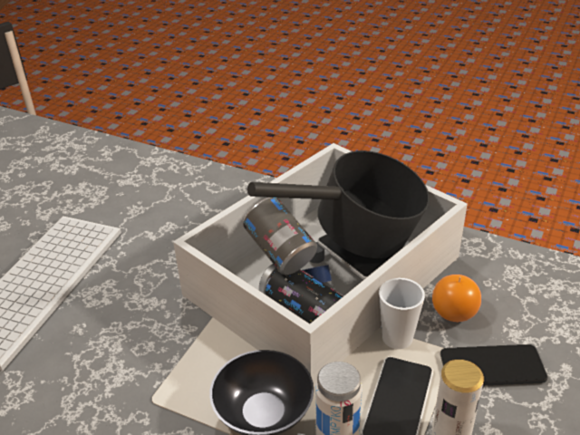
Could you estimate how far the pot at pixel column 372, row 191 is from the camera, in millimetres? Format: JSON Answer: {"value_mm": 1266}
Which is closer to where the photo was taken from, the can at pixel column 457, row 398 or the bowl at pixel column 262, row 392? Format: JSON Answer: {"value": "can"}
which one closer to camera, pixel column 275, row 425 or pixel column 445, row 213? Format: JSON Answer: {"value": "pixel column 275, row 425"}
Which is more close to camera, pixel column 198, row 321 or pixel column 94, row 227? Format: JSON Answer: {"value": "pixel column 198, row 321"}
